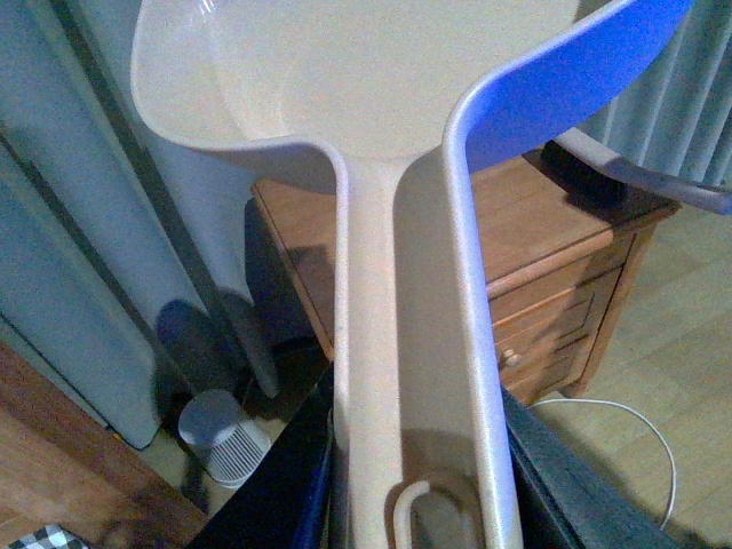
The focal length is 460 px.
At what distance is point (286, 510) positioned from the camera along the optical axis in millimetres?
63

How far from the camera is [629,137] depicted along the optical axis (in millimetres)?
999

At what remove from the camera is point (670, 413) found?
0.844m

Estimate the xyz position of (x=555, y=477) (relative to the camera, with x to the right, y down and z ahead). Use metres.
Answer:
(0.028, 0.029, 0.067)

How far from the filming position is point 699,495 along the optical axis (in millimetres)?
744

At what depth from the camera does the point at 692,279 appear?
3.506 ft

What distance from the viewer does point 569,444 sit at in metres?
0.834

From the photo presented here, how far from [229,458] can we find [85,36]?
0.657 metres

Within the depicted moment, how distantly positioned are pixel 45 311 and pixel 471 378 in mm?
804

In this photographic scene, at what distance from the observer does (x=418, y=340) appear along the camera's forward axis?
9.0 cm

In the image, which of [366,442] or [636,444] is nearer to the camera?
[366,442]

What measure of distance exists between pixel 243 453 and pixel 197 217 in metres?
0.418

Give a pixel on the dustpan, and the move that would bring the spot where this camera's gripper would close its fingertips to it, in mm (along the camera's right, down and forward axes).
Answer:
(367, 69), offset (-8, -111, 92)

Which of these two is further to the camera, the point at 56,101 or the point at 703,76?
the point at 703,76

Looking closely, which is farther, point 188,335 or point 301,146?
point 188,335

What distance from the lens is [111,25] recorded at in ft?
1.663

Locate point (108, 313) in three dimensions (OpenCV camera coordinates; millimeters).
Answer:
(-452, 60, 798)

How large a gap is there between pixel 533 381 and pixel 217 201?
0.582 meters
